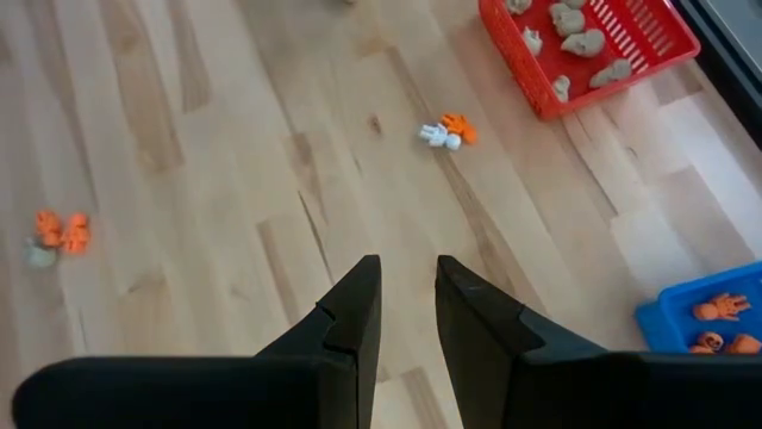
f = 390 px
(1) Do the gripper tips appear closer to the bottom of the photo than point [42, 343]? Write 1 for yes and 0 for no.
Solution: 0.
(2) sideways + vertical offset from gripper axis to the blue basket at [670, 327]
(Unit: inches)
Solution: It's 6.7 inches right and 3.7 inches down.
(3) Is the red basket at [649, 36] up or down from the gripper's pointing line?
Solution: Move the gripper up.
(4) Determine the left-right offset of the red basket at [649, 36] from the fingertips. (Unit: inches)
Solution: Should be 7.9 inches right.
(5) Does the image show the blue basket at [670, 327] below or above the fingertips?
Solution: The blue basket at [670, 327] appears below the fingertips in the image.
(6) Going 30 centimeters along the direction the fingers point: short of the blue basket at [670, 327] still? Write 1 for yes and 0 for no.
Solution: 0
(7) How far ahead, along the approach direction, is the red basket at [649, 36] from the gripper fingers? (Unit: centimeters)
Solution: About 23.7 centimeters, forward only.
